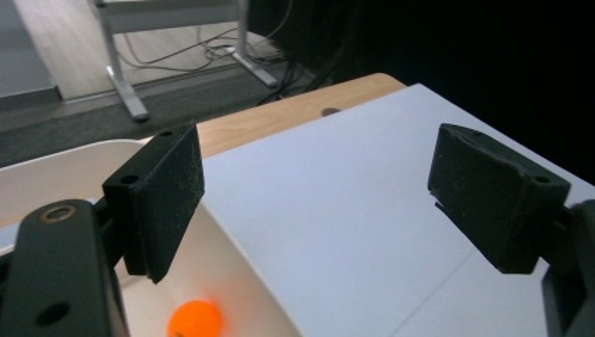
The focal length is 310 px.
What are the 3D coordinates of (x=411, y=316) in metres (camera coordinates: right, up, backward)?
(0.115, -0.148, -0.303)

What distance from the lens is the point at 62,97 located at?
1497 millimetres

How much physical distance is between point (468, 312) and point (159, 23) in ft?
5.986

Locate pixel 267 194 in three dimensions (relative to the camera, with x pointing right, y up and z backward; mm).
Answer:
(-38, -33, -388)

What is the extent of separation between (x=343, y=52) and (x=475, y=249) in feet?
4.760

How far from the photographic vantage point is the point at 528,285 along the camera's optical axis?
1.155ft

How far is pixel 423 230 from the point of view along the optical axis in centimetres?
38.5

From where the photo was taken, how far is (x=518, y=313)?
324 millimetres

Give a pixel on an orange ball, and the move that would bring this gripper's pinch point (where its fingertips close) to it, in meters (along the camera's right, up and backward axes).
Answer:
(195, 318), offset (-0.087, -0.125, -0.137)

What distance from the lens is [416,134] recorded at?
54.4 cm

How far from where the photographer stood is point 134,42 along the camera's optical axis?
204.4cm

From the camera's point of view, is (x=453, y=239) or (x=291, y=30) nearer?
(x=453, y=239)

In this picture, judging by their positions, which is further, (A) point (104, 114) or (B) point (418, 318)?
(A) point (104, 114)

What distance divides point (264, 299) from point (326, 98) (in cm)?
51.9

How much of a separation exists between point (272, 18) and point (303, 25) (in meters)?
0.241

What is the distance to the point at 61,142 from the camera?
1.301 m

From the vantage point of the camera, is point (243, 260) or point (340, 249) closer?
point (243, 260)

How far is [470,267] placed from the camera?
35.6 centimetres
